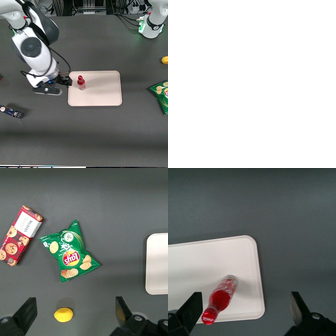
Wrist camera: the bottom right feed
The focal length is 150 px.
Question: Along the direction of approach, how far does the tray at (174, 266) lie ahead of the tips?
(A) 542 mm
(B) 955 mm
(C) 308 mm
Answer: (C) 308 mm

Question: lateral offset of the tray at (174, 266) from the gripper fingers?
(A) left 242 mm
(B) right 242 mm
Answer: (A) left 242 mm

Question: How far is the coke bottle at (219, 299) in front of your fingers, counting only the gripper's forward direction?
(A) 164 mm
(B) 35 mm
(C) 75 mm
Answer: (A) 164 mm

